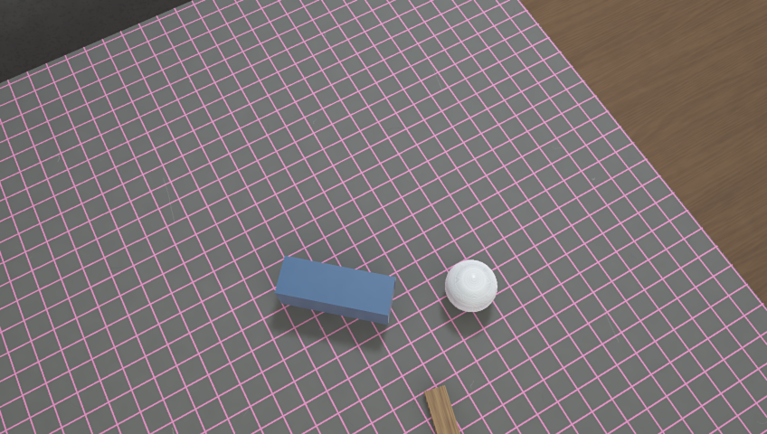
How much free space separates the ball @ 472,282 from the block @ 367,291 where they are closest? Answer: 43mm
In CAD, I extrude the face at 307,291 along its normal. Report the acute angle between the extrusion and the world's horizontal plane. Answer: 90°
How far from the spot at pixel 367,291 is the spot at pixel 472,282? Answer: 87mm
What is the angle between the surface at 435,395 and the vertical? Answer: 90°
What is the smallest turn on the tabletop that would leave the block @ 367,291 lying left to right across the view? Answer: 12°
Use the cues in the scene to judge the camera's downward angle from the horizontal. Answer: 69°
